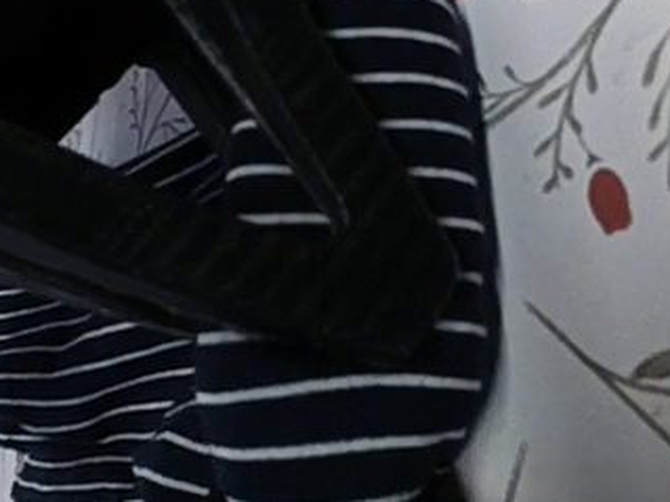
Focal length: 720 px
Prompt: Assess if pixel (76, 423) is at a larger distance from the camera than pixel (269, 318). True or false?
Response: true

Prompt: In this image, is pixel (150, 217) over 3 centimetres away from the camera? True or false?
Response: true

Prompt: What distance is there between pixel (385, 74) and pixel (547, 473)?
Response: 5.7 centimetres

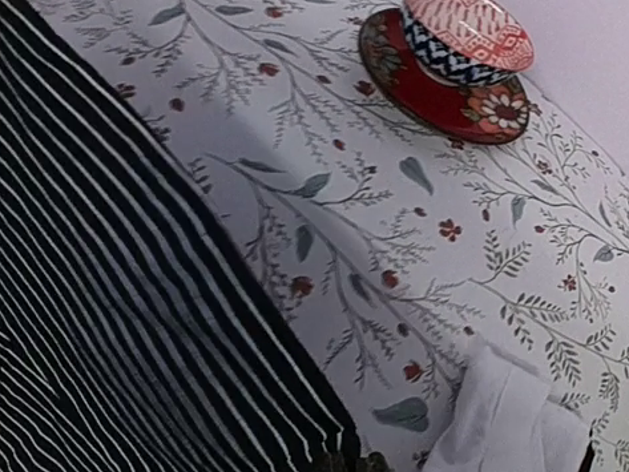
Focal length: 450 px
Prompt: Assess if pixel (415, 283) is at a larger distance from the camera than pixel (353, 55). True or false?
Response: false

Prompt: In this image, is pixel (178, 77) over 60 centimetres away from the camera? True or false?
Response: false

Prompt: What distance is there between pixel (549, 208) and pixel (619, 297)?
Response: 9.5 centimetres

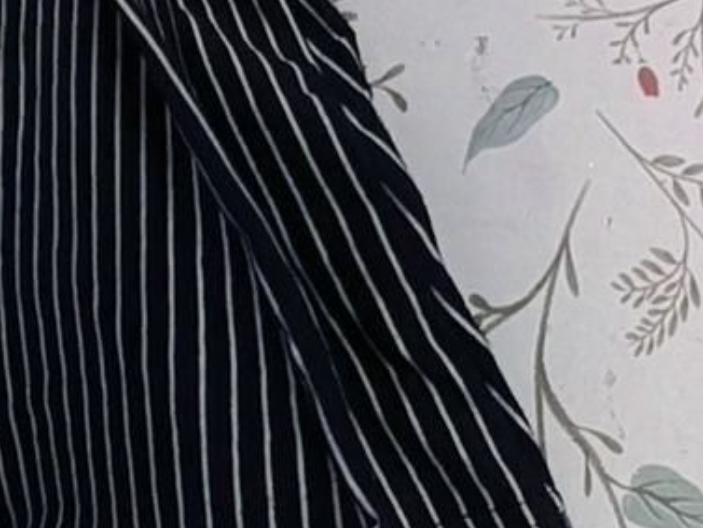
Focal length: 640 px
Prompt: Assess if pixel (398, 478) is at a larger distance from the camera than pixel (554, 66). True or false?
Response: false

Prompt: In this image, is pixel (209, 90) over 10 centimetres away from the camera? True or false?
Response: true

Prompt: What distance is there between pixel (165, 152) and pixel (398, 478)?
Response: 8.9 centimetres

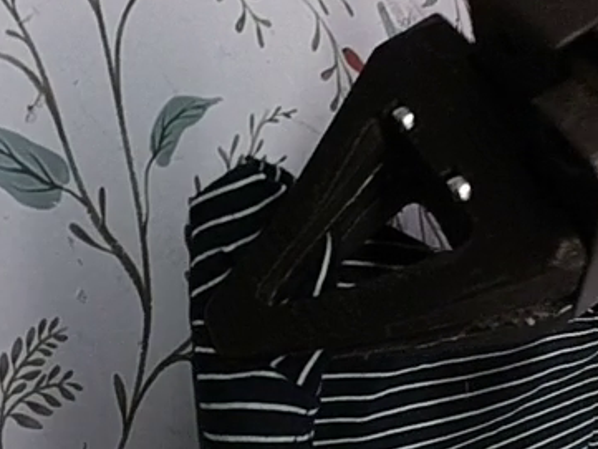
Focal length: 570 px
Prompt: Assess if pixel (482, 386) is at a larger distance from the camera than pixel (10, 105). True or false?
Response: true

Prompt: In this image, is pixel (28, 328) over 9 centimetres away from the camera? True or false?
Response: true

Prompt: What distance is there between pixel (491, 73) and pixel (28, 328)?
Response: 11.2 centimetres

